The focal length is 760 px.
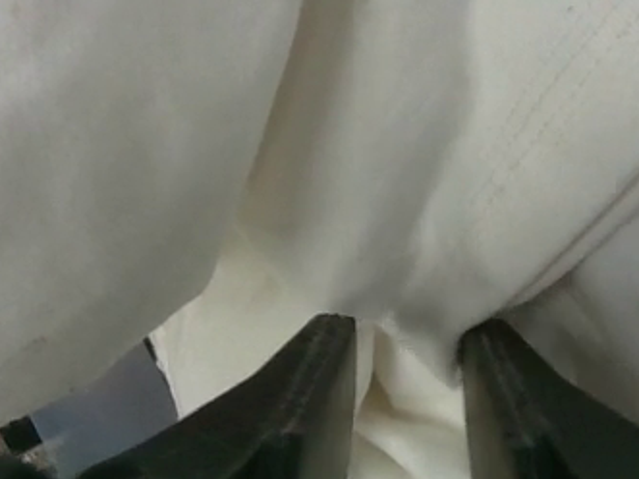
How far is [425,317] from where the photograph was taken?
15.3cm

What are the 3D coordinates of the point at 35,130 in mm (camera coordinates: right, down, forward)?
(-38, -15, 106)

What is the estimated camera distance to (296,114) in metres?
0.149

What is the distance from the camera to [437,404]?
6.74 inches

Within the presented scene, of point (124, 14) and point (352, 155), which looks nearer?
point (124, 14)

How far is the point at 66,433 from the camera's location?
576 mm

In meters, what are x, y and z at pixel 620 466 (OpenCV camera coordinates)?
(0.028, 0.021, 0.069)

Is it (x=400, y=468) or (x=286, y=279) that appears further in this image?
(x=400, y=468)

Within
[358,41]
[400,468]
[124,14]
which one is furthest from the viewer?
[400,468]

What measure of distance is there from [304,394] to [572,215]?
5.5cm

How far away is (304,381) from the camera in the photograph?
10.1cm

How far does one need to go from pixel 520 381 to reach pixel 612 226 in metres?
0.038

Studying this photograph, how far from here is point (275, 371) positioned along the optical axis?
0.106 m

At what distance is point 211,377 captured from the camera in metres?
0.189

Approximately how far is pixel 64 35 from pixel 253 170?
55mm

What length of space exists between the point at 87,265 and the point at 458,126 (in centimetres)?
6.6

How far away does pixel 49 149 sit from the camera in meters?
0.108

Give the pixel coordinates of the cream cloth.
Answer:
(377, 12)
